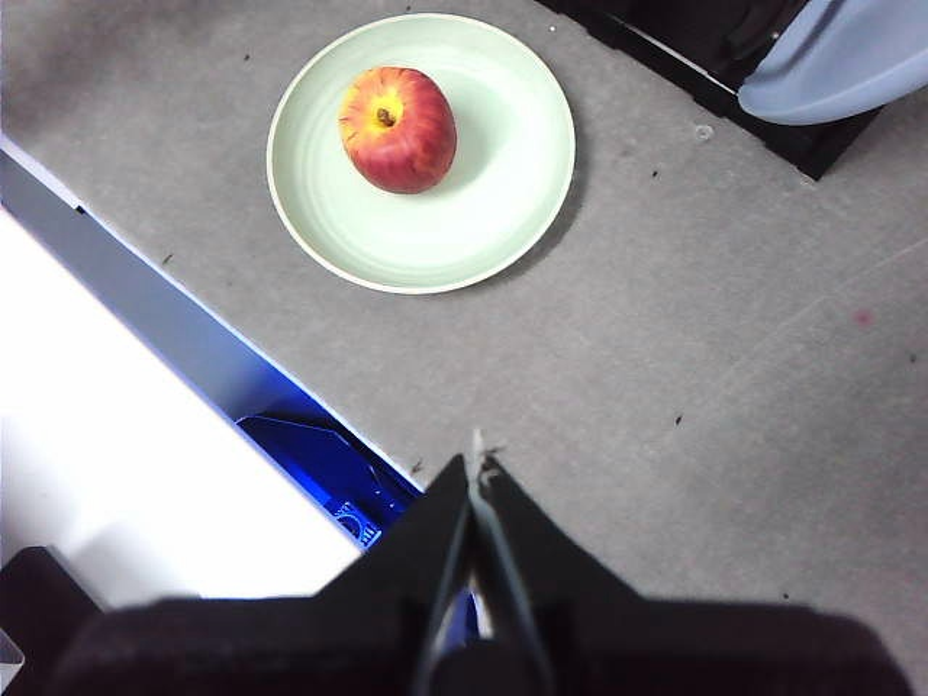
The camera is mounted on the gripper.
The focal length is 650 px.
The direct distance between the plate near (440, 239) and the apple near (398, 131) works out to 7.7 centimeters.
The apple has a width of 6.9 centimeters.
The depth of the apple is 37.7 centimeters.
